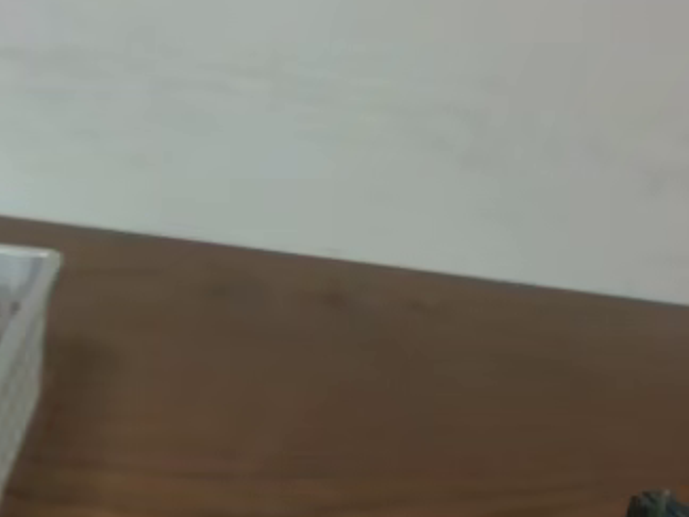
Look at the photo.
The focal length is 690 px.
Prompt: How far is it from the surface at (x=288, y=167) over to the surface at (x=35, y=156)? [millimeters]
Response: 215 millimeters or so.

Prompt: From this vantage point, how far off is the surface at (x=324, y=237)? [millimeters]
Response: Approximately 632 millimeters.

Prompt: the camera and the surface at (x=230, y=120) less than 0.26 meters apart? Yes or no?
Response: No.

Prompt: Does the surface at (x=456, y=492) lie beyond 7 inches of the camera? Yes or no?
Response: Yes.

